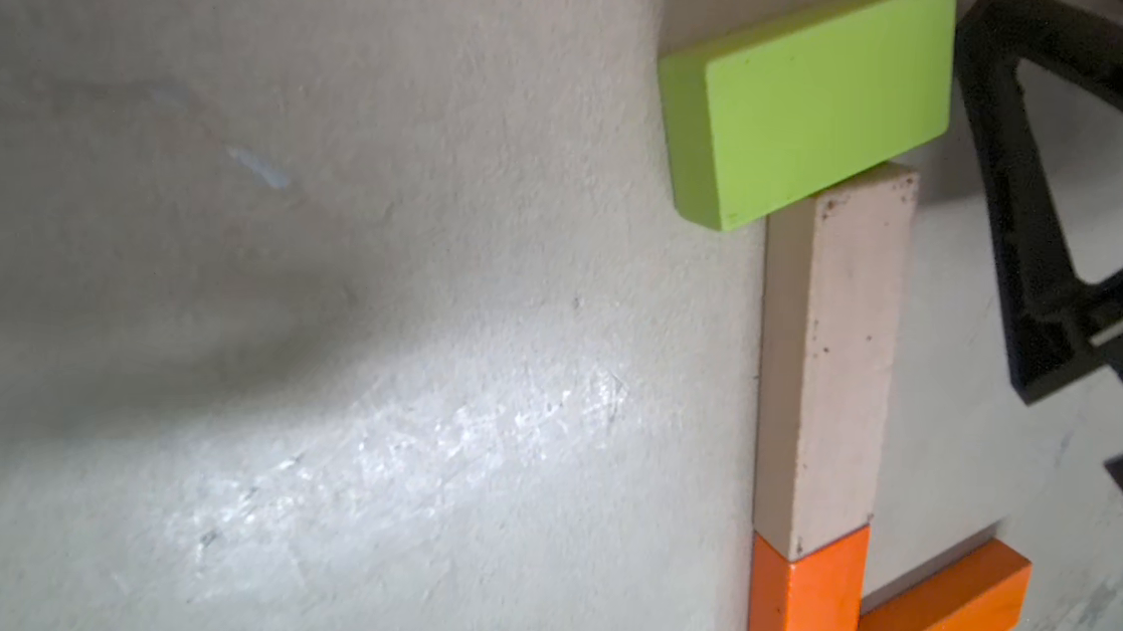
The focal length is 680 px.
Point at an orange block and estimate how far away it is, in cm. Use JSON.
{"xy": [807, 591], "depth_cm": 17.4}
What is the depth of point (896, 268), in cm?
14.7
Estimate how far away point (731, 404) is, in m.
0.15
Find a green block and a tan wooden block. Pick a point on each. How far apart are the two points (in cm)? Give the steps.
Green block: pixel (807, 96), depth ≈ 11.9 cm
Tan wooden block: pixel (841, 235), depth ≈ 13.6 cm
Gap across the image ≈ 2.4 cm
Depth gap = 13.6 - 11.9 = 1.7 cm
Straight-line distance = sqrt(gap across the image^2 + depth gap^2) = sqrt(2.4^2 + 1.7^2) = 2.9 cm
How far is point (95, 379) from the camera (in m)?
0.09
